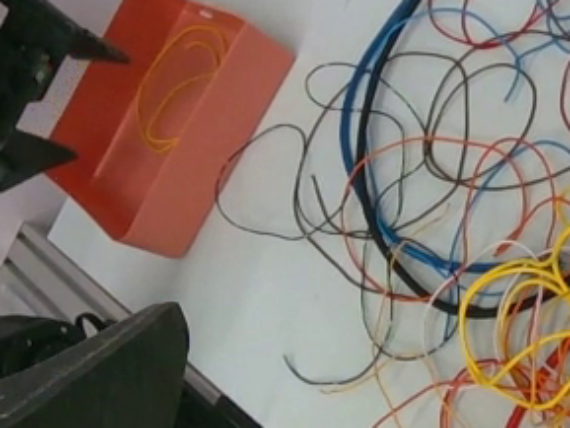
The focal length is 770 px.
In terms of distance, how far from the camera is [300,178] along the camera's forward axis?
0.58m

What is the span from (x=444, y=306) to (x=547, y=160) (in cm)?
10.7

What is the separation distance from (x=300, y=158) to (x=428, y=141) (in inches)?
4.54

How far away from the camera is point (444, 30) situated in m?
0.53

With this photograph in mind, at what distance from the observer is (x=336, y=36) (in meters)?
0.60

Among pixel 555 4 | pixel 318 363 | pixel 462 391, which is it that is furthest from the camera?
pixel 318 363

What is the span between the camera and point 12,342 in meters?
0.51

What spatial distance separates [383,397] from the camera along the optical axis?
1.551ft

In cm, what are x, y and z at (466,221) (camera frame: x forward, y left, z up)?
(46.9, -11.3, -0.5)

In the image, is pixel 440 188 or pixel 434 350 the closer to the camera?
pixel 434 350

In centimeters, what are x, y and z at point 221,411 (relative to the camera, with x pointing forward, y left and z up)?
(56.5, 4.4, -14.2)

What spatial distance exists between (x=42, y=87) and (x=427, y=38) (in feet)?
0.86

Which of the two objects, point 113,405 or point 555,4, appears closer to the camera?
point 113,405

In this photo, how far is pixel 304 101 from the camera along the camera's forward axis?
0.61 metres

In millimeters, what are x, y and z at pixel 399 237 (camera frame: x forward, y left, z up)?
(498, -75, -15)

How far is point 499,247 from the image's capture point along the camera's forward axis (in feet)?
1.47

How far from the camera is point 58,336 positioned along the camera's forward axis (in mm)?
533

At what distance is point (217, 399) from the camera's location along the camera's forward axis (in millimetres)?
572

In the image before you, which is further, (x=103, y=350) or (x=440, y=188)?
(x=440, y=188)

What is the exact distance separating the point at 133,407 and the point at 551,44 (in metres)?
0.41

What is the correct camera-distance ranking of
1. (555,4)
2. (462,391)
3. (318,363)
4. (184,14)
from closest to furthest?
(462,391) < (555,4) < (318,363) < (184,14)

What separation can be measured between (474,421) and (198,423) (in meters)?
0.22

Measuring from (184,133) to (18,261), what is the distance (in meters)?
0.31
